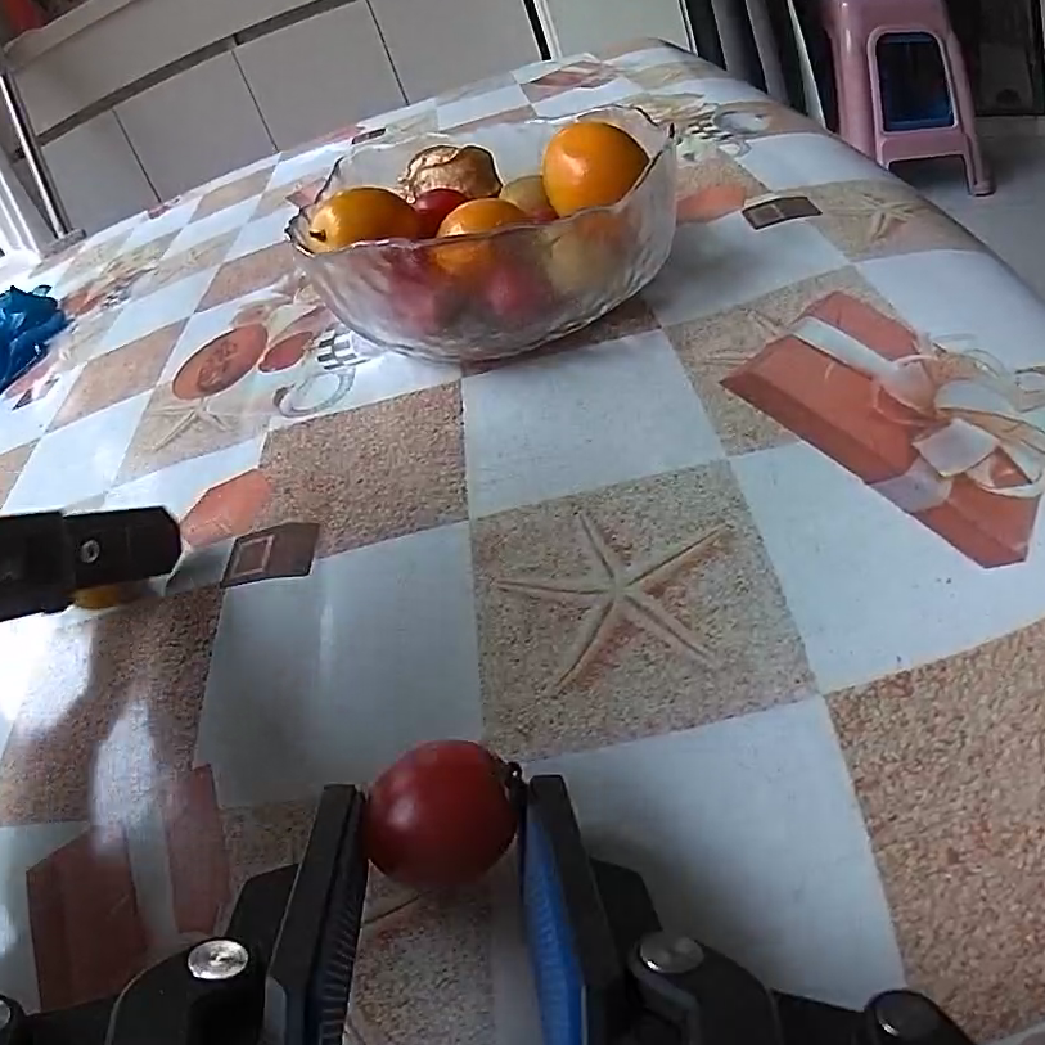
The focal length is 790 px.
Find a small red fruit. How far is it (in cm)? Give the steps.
Position in the image: (440, 809)
Endpoints: (366, 814), (517, 814)
Apparent size = 517 - 366 = 151 px
Actual size ~ 2.2 cm
Distance = focal length * actual size / apparent size = 790 * 2.2 / 151 = 11.5 cm
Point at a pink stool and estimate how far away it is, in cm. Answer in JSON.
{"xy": [854, 13], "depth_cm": 101.7}
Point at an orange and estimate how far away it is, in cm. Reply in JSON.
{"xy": [589, 158], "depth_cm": 19.4}
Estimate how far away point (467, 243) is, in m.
0.182
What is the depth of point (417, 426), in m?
0.221
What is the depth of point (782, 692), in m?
0.129
